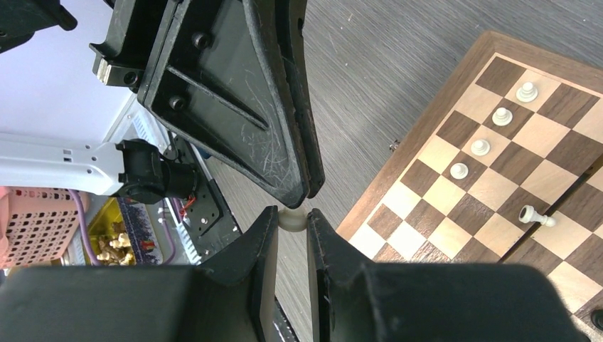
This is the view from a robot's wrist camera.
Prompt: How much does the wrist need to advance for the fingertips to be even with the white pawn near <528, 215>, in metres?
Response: Roughly 0.057 m.

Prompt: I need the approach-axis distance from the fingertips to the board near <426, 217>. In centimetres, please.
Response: Roughly 8.7 cm.

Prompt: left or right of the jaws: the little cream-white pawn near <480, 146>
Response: Right.

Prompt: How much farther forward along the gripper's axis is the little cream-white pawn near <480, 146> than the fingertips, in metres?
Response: Roughly 0.126 m.

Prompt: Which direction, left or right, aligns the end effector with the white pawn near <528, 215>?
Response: Right.

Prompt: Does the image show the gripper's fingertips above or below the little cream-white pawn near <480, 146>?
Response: Below.

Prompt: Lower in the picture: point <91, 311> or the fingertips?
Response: Point <91, 311>.

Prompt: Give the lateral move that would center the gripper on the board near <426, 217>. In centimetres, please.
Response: Right: 13.7 cm.

